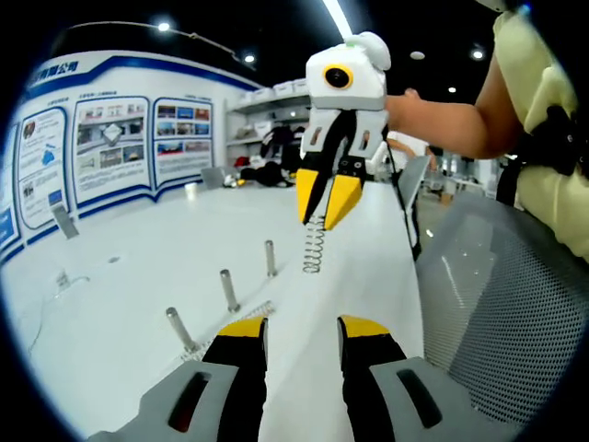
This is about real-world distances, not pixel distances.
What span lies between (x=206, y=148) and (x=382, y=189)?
2.291 m

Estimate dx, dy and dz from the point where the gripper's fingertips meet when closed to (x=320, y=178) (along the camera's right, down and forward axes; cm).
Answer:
(1.6, -10.1, 5.3)

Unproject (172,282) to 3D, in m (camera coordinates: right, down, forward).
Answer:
(-0.210, 0.093, 0.265)

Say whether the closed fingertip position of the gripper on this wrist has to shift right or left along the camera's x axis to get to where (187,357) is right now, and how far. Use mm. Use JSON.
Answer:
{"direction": "left", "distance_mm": 118}

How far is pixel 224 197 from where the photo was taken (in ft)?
3.101

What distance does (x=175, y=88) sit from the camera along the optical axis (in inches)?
61.52

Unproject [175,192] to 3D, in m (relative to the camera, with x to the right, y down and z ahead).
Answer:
(-1.507, -0.406, 2.009)

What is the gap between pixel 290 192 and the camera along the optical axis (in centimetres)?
100.4

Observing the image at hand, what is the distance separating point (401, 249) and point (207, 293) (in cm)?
37.8

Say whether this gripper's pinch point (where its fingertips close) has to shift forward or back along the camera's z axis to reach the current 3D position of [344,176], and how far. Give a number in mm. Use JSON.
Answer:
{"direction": "forward", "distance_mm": 37}

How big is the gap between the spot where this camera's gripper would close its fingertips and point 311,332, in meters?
0.096

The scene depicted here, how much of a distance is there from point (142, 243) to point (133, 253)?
0.210 feet

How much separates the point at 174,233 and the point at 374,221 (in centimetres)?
58.4

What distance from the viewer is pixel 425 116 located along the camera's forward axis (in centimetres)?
20.6

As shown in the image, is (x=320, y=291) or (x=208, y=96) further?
(x=208, y=96)

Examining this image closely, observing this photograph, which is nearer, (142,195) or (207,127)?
(142,195)

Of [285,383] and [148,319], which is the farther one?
[148,319]

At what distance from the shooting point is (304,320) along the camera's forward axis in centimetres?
20.9

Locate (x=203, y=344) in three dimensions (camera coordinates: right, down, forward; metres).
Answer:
(-0.103, 0.128, 0.163)

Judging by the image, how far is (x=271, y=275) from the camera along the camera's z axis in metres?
0.298

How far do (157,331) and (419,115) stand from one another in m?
0.451

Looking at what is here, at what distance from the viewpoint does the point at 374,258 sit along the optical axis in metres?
0.344

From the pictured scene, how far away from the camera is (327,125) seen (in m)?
0.177

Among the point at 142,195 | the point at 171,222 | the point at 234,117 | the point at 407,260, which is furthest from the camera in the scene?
the point at 234,117

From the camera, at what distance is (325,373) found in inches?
5.54

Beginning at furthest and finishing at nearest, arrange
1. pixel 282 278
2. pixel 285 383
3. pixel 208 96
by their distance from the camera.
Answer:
pixel 208 96 → pixel 282 278 → pixel 285 383
